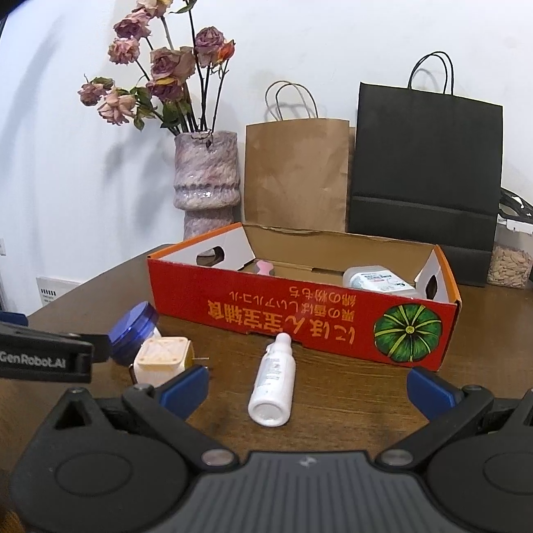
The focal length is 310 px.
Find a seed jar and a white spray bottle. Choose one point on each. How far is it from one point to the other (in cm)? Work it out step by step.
Seed jar: pixel (513, 254), depth ≈ 44.7 cm
White spray bottle: pixel (273, 381), depth ≈ 19.8 cm
Offset across the image ≈ 40.5 cm
Depth offset = 44.7 - 19.8 = 24.9 cm
Straight-line distance = sqrt(offset across the image^2 + depth offset^2) = sqrt(40.5^2 + 24.9^2) = 47.5 cm
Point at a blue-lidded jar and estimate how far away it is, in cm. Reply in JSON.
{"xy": [131, 328], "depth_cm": 22.3}
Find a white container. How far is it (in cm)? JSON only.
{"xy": [375, 279], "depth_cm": 34.2}
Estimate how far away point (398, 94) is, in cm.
39.2
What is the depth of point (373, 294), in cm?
24.1
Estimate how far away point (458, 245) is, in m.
0.453
